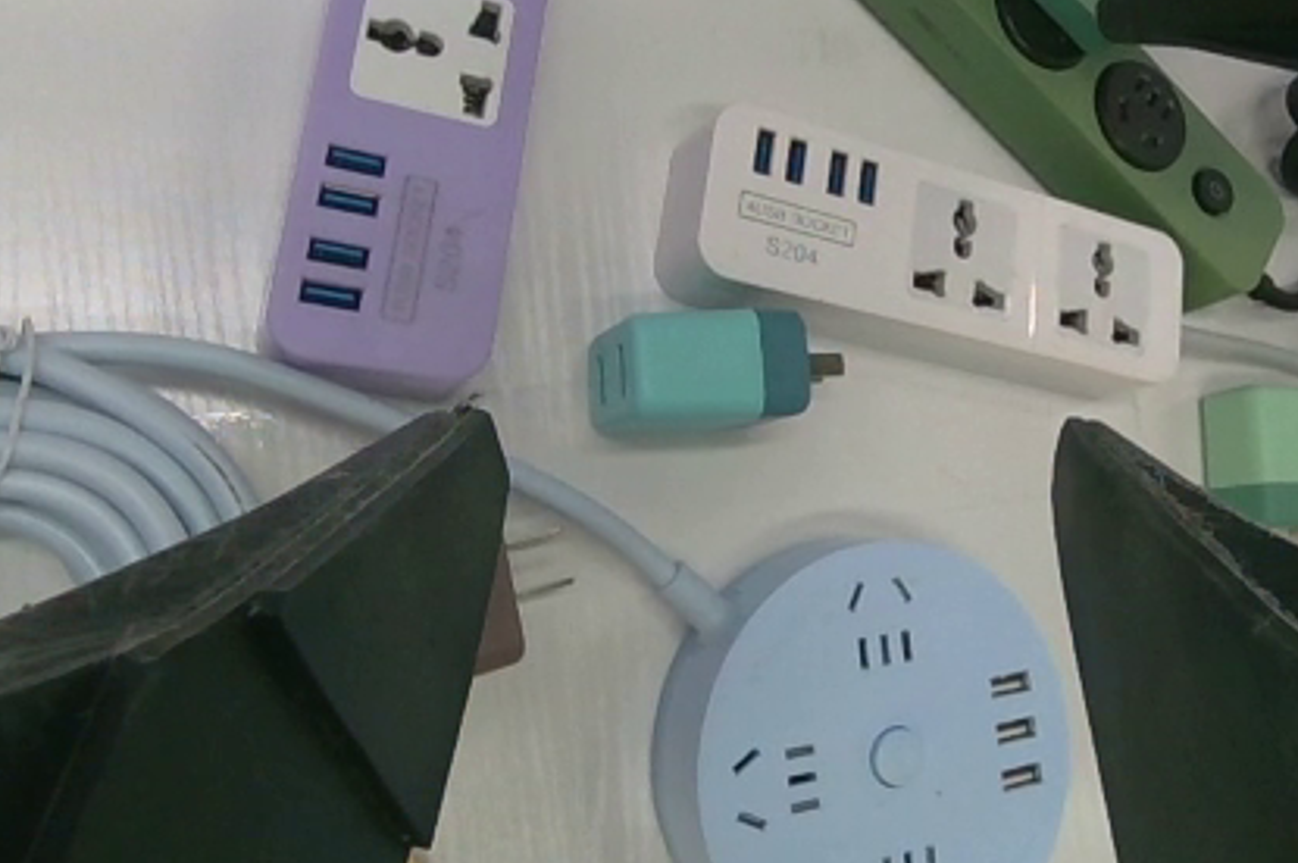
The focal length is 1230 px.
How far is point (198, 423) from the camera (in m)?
0.250
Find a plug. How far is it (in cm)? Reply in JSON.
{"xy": [724, 367], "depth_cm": 29.1}
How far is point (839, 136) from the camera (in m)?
0.331
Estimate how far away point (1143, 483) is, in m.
0.114
